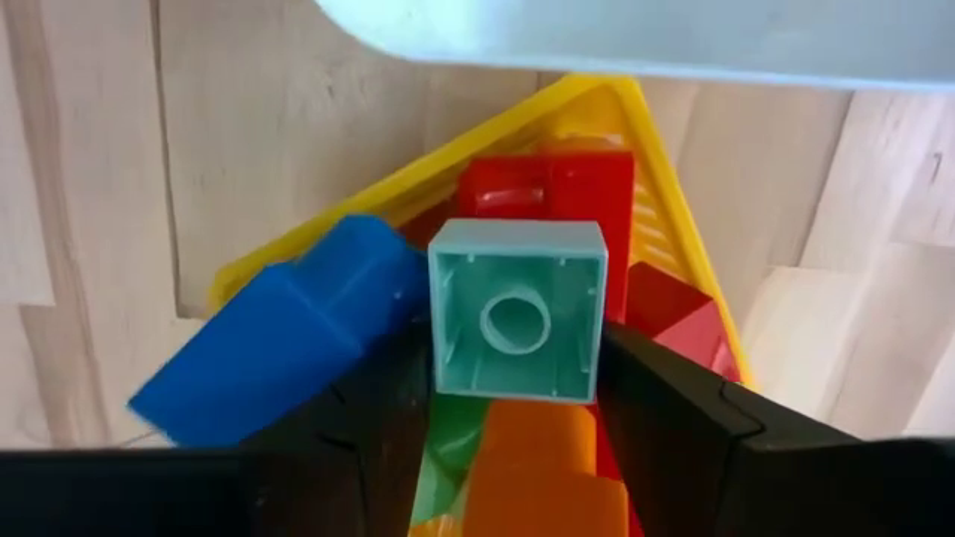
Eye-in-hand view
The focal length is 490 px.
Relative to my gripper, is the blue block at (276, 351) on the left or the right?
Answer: left
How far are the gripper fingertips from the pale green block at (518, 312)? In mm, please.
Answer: 20 millimeters
